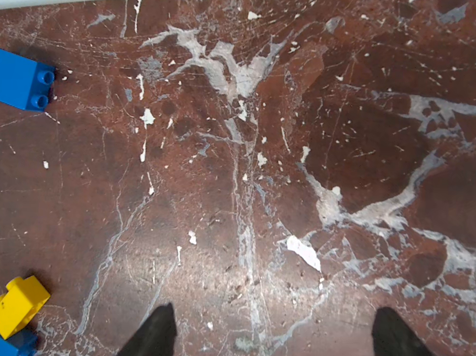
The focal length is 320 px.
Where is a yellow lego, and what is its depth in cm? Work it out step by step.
Location: (16, 306)
Opposite edges: (4, 294), (31, 318)
Size in pixels = √((31 - 4)² + (318 - 294)²) = 36 px
Physical size ≈ 2.3 cm
Depth = focal length × physical size / size in pixels = 320 × 2.3 / 36 = 20.4 cm
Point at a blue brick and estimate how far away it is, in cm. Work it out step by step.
Location: (16, 79)
Opposite edges: (8, 104), (24, 57)
Size in pixels = √((24 - 8)² + (104 - 57)²) = 50 px
Physical size ≈ 3.1 cm
Depth = focal length × physical size / size in pixels = 320 × 3.1 / 50 = 19.8 cm
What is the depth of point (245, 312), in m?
0.209
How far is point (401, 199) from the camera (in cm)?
19.6
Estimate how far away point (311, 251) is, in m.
0.204
